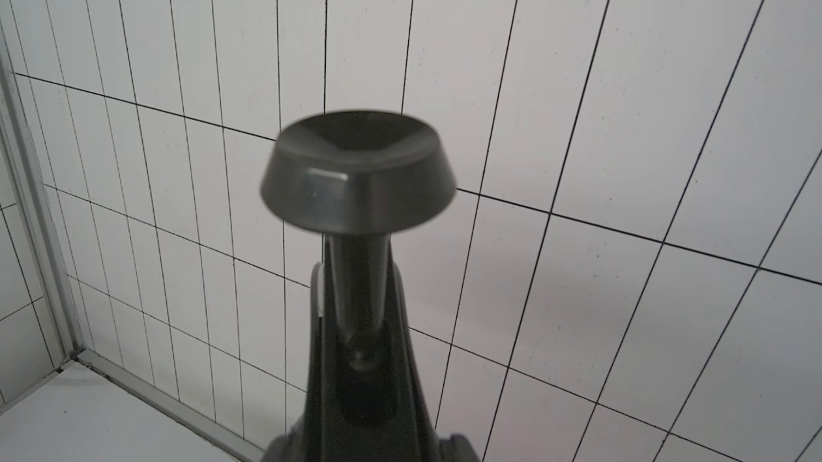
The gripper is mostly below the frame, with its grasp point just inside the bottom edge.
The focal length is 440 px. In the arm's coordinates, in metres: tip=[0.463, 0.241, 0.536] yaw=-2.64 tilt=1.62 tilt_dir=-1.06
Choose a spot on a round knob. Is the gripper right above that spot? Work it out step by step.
Round knob: pixel (359, 174)
Where the gripper would land: (372, 459)
Gap right in the picture: about -0.008 m
Gap up in the picture: about -0.001 m
Picture right, in the arm's axes = (cos(yaw), sin(yaw)) = (cos(-2.64), sin(-2.64)) = (-0.877, -0.481)
Picture up, in the arm's axes = (-sin(yaw), cos(yaw)) = (0.481, -0.877)
Move = gap right * picture right + gap up * picture up = -0.008 * (-0.877, -0.481) + (-0.001) * (0.481, -0.877) = (0.007, 0.005) m
Goal = tip + move = (0.463, 0.241) + (0.007, 0.005) = (0.470, 0.246) m
Length of the move = sqrt(0.007^2 + 0.005^2) = 0.009 m
Lined up (within 0.02 m)? 0.009 < 0.02, so yes
